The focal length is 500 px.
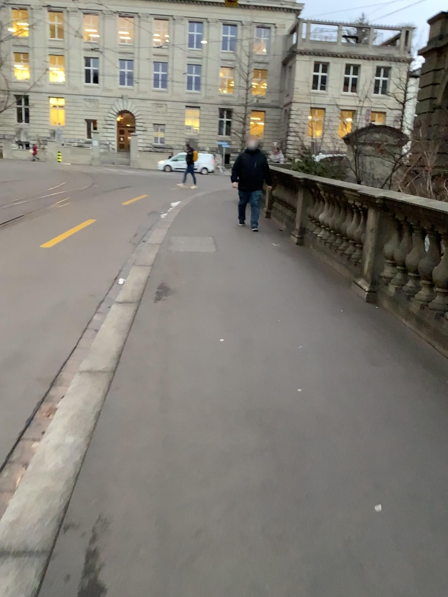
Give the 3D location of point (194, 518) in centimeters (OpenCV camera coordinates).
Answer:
(-12, 89, 203)

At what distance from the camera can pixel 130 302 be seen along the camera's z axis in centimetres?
480

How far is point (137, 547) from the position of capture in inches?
73.6

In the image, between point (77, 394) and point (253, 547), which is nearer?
point (253, 547)

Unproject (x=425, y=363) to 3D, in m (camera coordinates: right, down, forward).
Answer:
(1.42, 0.46, 3.55)

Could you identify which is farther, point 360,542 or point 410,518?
point 410,518

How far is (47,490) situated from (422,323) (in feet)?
9.89

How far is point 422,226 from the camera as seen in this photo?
418 cm

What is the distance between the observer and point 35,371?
349 cm

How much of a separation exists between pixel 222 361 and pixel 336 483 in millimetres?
1388

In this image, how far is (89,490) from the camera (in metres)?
2.19

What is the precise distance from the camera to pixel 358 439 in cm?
260

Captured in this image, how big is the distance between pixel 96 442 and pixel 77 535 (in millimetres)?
618

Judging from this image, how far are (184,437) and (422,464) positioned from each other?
3.83 feet

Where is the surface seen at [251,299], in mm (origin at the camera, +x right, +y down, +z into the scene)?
(267, 14, 4891)

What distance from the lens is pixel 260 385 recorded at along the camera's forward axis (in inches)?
124

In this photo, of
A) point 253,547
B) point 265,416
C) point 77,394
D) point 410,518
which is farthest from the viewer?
point 77,394

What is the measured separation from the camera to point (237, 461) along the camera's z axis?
2.40 metres

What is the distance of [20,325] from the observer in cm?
433

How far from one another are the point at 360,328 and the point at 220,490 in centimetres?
237

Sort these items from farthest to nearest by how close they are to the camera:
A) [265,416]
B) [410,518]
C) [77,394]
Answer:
1. [77,394]
2. [265,416]
3. [410,518]

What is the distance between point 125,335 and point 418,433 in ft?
7.42

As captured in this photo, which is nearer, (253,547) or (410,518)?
(253,547)
